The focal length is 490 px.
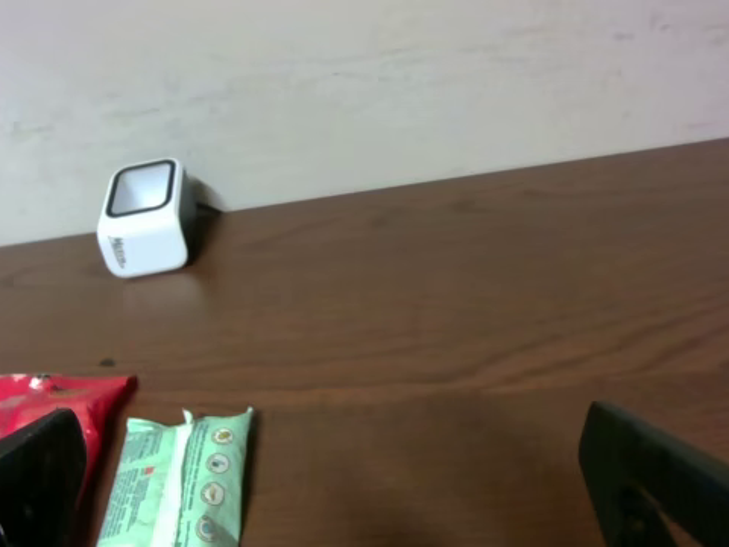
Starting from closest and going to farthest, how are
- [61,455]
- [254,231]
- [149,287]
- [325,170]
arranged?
[61,455] < [149,287] < [254,231] < [325,170]

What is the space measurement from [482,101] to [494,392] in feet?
1.22

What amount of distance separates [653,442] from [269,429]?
26.6cm

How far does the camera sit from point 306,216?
0.57 metres

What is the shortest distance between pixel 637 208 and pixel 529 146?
0.15 metres

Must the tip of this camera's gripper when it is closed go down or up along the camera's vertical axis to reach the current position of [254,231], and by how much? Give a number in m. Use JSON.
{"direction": "up", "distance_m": 0.083}

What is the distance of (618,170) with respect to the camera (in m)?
0.56

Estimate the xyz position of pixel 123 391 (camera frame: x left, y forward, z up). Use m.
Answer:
(0.182, 0.357, -0.089)

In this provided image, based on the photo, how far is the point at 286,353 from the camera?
0.37 m

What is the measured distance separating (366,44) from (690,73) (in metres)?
0.35

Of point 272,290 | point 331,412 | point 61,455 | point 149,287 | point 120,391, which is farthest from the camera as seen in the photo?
point 149,287

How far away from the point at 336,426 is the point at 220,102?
0.41m

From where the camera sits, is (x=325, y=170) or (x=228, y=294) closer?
(x=228, y=294)

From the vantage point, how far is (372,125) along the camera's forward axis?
0.57 meters

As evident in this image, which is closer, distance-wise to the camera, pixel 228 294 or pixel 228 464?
pixel 228 464

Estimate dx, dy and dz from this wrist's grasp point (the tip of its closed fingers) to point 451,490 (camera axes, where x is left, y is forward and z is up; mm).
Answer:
(-53, 168, -79)

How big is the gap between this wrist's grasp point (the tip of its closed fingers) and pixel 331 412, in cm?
23.0

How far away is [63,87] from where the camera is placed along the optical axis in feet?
1.75

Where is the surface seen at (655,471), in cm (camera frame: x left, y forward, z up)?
(-4.4, 7.8, -3.0)

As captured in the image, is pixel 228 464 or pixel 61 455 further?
pixel 228 464

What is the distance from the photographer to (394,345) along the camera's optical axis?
36.5cm

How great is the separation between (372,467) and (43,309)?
1.299ft

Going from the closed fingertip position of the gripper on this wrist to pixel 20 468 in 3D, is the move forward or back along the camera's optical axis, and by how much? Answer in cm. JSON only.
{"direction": "back", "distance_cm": 2.4}

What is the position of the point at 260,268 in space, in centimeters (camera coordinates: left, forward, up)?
(10.5, 48.8, 0.5)

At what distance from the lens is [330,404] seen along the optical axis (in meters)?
0.32

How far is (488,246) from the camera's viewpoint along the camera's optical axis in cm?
46.4

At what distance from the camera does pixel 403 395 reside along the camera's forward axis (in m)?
0.32
